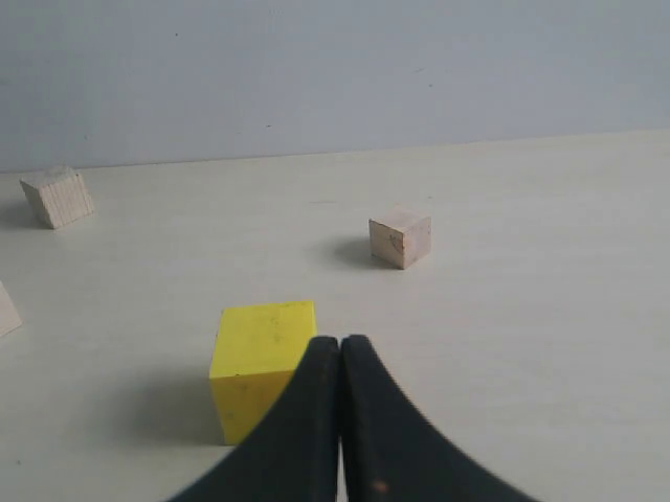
<question>How wide do my fingers need to spread to hold the tiny wood cube located at 401,237?</question>
<answer>Around 2.2 in.</answer>
<question>Where along the depth axis is the smaller pale wood cube located at 57,197, counting from the camera?</question>
<answer>Around 22.3 in.</answer>
<question>Of the two, the tiny wood cube located at 401,237 and the yellow cube located at 260,362, which one is farther back?</question>
<answer>The tiny wood cube.</answer>
<question>Could you tell me how far apart the yellow cube located at 260,362 and the tiny wood cube located at 401,237 really are?</question>
<answer>Around 7.4 in.</answer>
